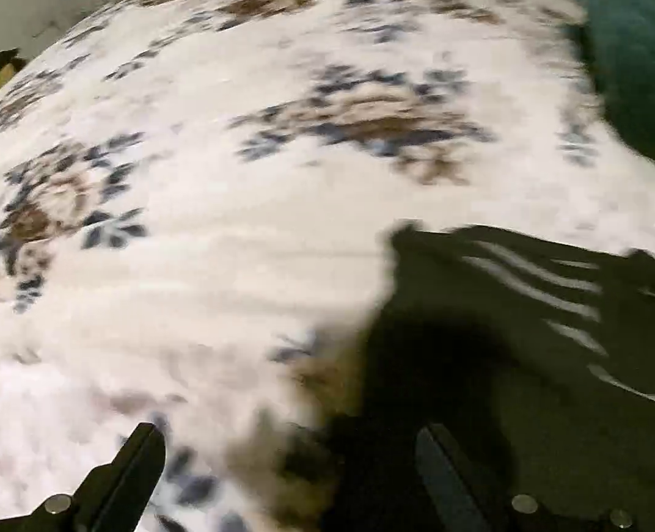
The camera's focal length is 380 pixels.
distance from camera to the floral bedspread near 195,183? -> 30.8 cm
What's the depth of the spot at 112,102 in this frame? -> 38.8 cm
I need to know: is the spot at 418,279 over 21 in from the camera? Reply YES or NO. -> NO
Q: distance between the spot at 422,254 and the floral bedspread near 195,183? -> 19.9 cm
